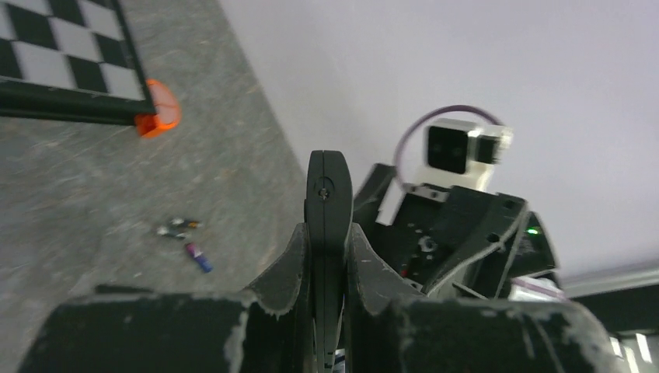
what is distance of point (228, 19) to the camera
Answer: 685mm
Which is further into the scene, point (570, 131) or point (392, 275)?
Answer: point (570, 131)
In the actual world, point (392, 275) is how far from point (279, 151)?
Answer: 631mm
